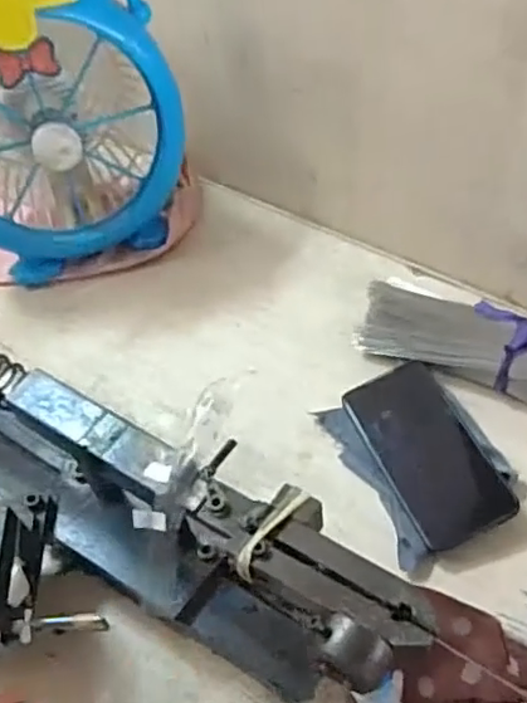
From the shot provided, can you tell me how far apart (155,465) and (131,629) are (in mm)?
180

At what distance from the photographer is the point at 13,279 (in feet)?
2.48

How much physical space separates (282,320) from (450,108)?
0.23 meters

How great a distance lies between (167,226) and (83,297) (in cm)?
10.9

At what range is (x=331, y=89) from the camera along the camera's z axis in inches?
26.15

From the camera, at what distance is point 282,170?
2.454ft

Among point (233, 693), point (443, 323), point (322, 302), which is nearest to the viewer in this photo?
point (233, 693)

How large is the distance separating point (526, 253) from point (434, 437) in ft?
0.61

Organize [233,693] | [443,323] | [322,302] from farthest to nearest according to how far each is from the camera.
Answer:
[322,302], [443,323], [233,693]

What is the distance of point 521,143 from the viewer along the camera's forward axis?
22.54 inches

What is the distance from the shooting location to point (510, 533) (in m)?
0.53

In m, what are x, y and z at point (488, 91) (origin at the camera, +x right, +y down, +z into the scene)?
(0.170, -0.191, 0.569)

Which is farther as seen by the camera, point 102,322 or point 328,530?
point 102,322

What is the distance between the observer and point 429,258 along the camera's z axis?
0.71 m

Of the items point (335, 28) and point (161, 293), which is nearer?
point (335, 28)

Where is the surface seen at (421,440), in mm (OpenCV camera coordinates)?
(128, 73, 569)

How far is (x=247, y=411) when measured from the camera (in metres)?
0.63

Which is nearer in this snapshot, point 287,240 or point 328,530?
point 328,530

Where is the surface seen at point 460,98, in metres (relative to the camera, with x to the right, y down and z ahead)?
(0.155, -0.192, 0.591)

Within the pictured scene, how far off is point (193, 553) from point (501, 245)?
38.1 centimetres

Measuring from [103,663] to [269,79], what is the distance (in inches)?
20.27

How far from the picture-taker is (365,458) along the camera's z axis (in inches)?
22.66

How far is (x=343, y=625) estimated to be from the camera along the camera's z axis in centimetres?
33.5
